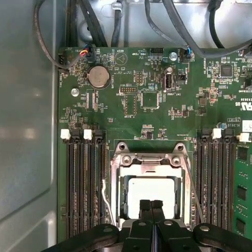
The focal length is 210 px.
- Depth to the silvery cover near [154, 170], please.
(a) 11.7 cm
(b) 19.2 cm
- b
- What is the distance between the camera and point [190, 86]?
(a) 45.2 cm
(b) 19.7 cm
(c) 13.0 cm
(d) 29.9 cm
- b
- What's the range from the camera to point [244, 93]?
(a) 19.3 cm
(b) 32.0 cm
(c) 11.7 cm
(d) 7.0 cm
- a
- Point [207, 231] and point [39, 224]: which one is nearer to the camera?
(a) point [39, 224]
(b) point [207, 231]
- b
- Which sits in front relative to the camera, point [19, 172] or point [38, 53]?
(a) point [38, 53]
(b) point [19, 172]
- b
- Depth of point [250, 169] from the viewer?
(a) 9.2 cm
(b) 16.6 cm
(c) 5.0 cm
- b
